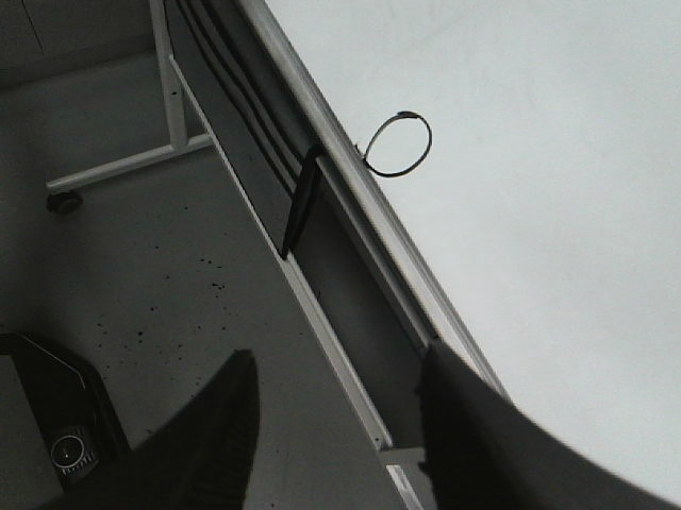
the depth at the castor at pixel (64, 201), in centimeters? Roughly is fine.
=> About 111 cm.
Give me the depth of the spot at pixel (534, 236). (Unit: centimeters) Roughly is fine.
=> About 30 cm.
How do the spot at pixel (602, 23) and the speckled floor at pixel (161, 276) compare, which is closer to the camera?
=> The spot at pixel (602, 23).
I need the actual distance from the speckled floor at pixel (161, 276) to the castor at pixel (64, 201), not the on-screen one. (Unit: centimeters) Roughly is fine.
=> About 25 cm.
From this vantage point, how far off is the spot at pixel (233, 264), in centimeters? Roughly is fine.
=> About 117 cm.
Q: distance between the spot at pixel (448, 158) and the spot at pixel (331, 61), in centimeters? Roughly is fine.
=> About 12 cm.
